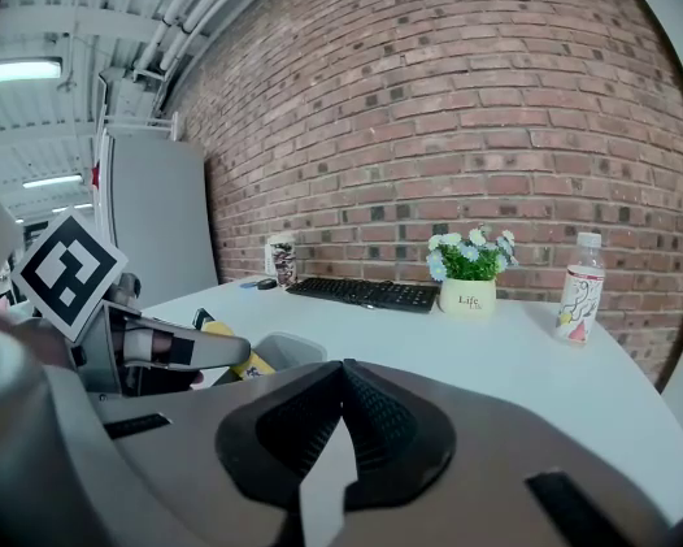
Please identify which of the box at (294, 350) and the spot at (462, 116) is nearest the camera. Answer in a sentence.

The box at (294, 350) is nearer the lens.

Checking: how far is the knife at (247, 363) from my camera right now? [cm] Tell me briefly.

17.1 cm from the camera.

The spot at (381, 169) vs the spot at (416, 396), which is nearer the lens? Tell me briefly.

the spot at (416, 396)

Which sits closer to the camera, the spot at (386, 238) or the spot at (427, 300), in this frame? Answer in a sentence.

The spot at (427, 300) is the nearer one.

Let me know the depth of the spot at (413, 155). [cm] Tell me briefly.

Maybe 44.8 cm.

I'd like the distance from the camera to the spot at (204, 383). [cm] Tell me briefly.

Depth: 23.2 cm.

